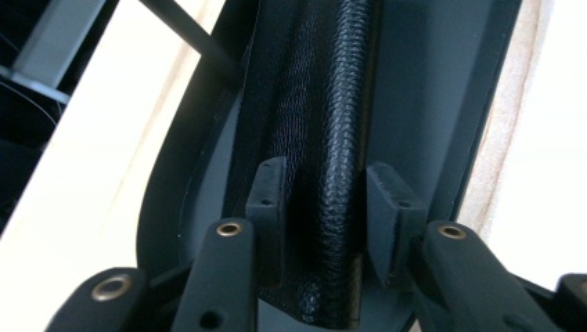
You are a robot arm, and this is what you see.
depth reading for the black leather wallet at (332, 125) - 104 mm
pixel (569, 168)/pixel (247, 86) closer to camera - pixel (569, 168)
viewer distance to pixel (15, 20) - 1127 mm
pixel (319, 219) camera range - 97 mm
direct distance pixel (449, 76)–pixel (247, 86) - 112 mm
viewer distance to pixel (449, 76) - 143 mm
